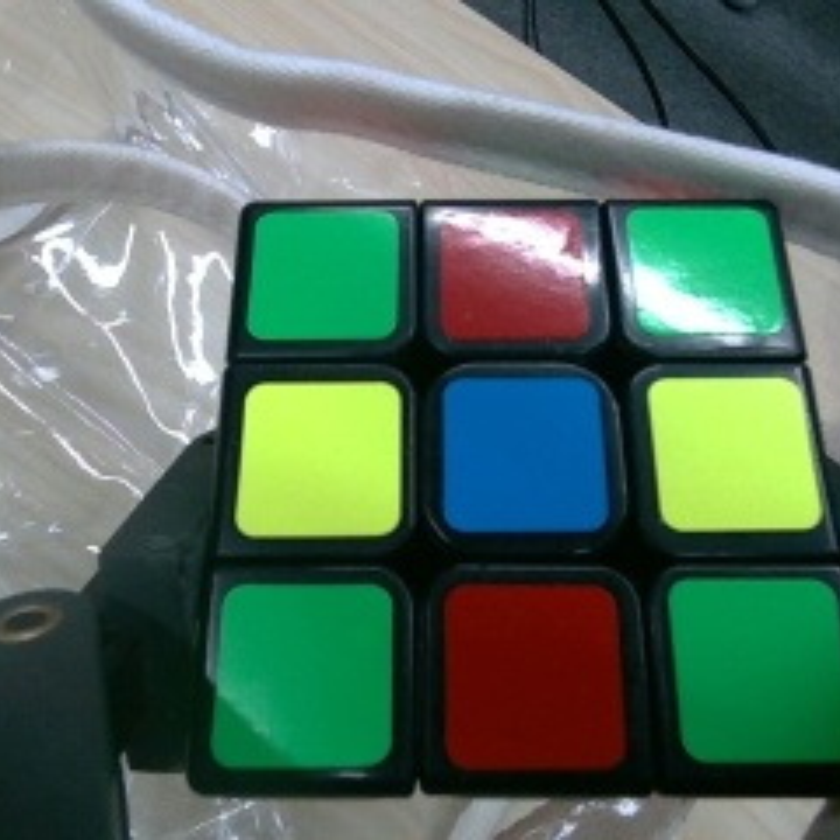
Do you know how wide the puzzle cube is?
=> 5.5 cm
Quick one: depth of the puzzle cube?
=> 6.7 cm
